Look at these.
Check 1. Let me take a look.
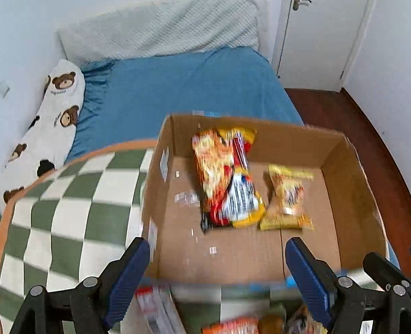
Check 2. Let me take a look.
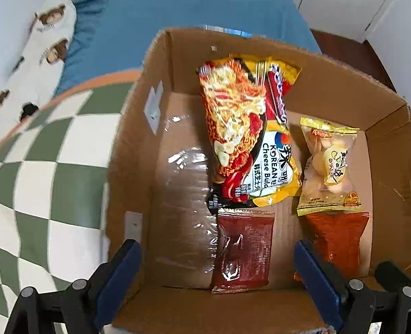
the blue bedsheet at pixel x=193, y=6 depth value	78.8 cm
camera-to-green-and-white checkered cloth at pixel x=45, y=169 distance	21.7 cm
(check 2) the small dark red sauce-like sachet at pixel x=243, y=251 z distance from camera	19.9 cm
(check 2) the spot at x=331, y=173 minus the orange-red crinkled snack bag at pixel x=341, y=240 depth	2.8 cm
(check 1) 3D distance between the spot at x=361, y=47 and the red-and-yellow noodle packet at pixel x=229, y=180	214.5 cm
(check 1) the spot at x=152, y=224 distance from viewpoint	26.2 cm
